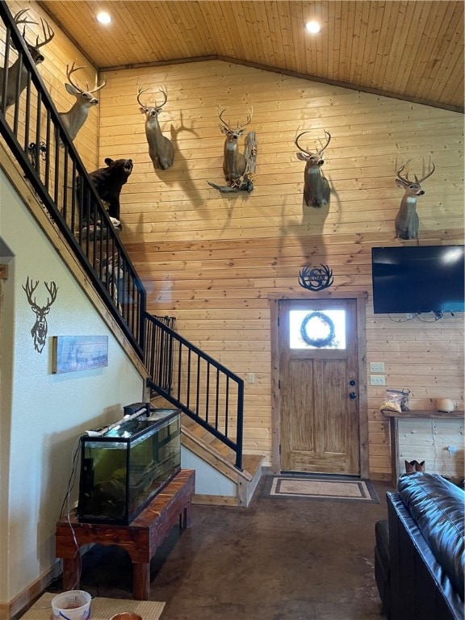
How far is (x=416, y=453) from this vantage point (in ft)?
14.9

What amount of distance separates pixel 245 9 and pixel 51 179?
2.72m

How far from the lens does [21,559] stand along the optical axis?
2.38m

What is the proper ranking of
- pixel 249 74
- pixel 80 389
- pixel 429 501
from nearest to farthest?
pixel 429 501, pixel 80 389, pixel 249 74

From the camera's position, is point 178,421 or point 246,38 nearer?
point 178,421

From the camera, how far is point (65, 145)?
9.90 feet

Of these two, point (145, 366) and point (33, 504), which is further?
point (145, 366)

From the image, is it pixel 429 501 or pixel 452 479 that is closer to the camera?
pixel 429 501

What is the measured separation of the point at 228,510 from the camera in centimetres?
382

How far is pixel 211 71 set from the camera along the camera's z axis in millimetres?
5359

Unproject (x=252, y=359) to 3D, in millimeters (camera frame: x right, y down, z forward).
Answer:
(239, 599, 5012)

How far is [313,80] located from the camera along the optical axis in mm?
5074

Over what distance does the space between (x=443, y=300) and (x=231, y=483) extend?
299 centimetres

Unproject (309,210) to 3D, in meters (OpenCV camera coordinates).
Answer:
(0.93, -1.20, 5.00)

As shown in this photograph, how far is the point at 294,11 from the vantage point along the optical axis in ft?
13.5

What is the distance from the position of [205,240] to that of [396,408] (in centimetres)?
296

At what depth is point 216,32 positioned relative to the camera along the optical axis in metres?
4.82

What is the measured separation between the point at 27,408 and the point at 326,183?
394 cm

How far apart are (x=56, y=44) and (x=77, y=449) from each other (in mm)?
4484

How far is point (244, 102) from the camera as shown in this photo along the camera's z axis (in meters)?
5.25

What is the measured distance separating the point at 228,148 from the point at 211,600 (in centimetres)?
445

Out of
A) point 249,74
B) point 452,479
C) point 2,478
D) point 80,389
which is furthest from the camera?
point 249,74

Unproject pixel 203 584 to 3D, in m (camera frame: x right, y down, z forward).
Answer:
(-0.19, 1.74, 2.63)
